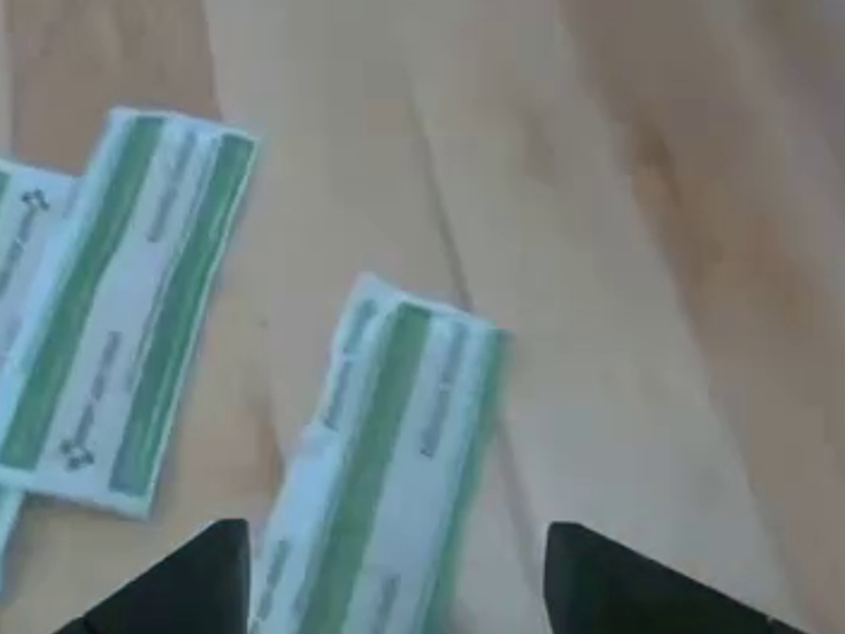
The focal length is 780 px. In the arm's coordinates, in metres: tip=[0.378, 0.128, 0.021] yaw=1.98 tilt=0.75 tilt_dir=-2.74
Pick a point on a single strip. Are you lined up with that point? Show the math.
Single strip: at (370, 524)
Spot straight below the gripper: (384, 590)
Error right in the picture ≈ -0.002 m
Error up in the picture ≈ 0.012 m
Picture right, in the arm's axes = (cos(yaw), sin(yaw)) = (cos(1.98), sin(1.98)) = (-0.398, 0.917)
Picture up, in the arm's axes = (-sin(yaw), cos(yaw)) = (-0.917, -0.398)
Move = error right × picture right + error up × picture up = -0.002 × (-0.398, 0.917) + 0.012 × (-0.917, -0.398) = (-0.010, -0.007) m
New position = tip + move = (0.378, 0.128) + (-0.010, -0.007) = (0.368, 0.121) m
Distance to move = √((-0.010)² + (-0.007)²) = 0.012 m
Lined up (within 0.02 m)? 0.012 < 0.02, so yes
